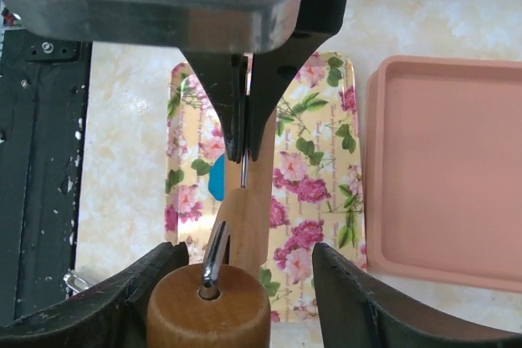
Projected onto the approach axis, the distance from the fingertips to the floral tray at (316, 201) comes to 7.1 in.
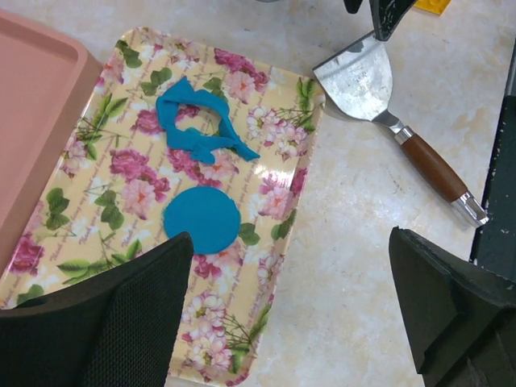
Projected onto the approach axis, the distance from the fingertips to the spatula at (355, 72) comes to 9.7 in.
